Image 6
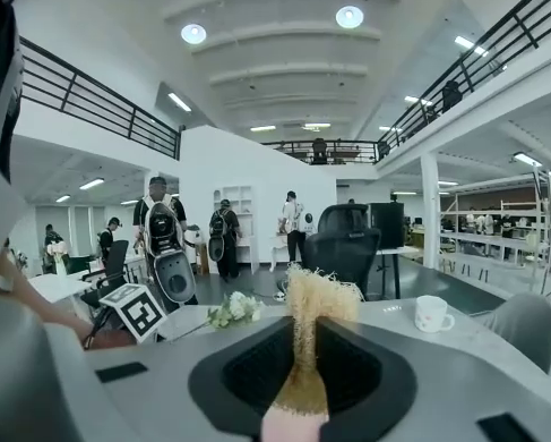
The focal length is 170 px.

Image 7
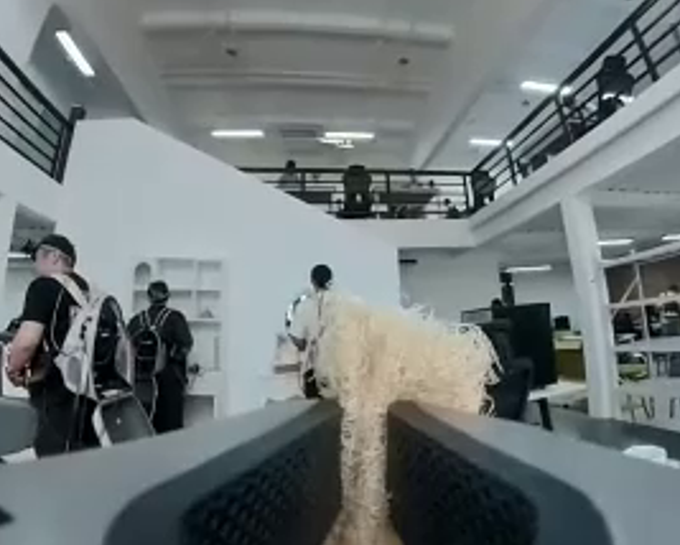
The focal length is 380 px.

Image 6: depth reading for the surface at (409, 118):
3.01m.
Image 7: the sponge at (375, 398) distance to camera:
0.11m.
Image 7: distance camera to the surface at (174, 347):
3.19m.
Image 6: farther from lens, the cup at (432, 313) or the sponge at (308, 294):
The cup.
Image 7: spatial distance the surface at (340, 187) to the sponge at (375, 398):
5.90m.
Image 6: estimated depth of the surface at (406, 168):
3.49m.
